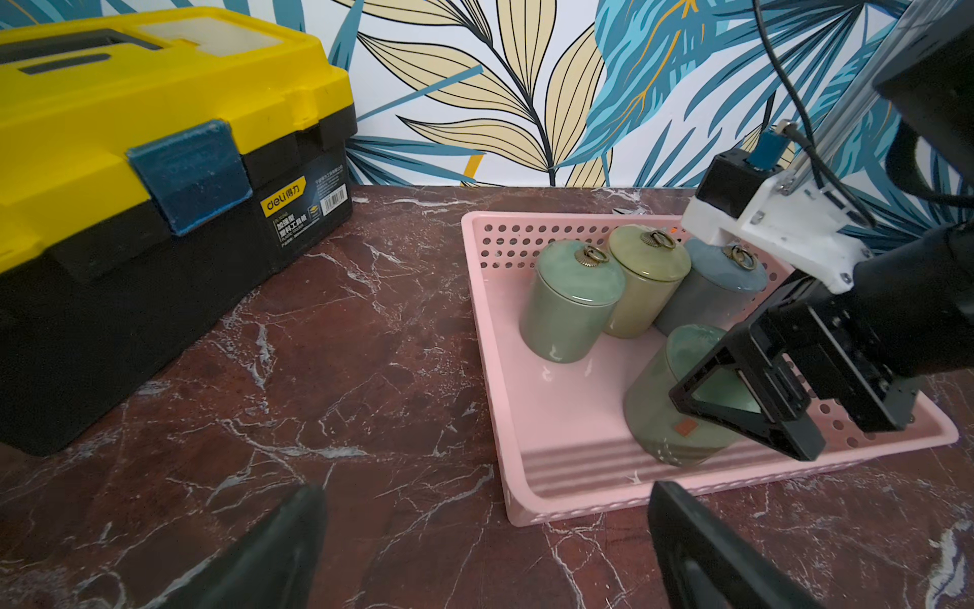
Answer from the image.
Operator: Would the yellow-green canister at (674, 436) sit on the left once the photo is rotated through 180 degrees? Answer in JSON.
Robot: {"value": "yes"}
Operator: If the yellow-green canister at (674, 436) gets towed away from the middle of the image, which side goes first, left or right? Answer in JSON.
Robot: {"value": "right"}
